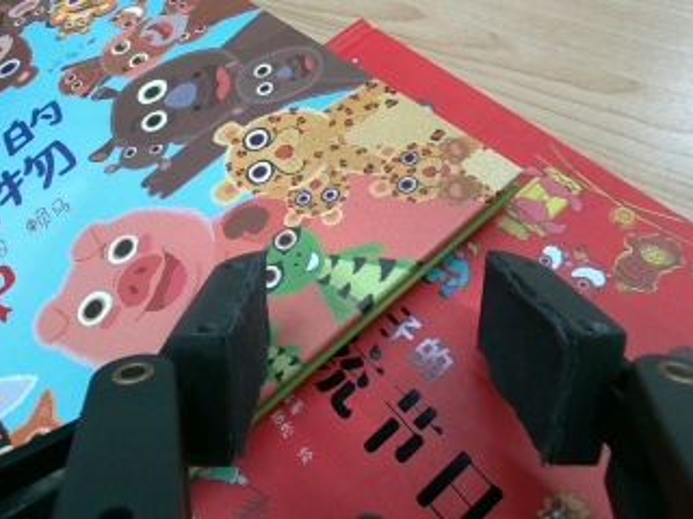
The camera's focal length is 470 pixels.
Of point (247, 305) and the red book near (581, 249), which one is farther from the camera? The red book near (581, 249), I'd say.
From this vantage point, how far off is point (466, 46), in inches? I'd estimate 7.0 in.
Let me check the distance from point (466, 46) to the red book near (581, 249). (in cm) Estimated: 9.6 cm.
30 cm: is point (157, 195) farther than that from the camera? No
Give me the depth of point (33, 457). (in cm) About 6.2 cm.
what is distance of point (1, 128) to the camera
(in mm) Maybe 173 mm.
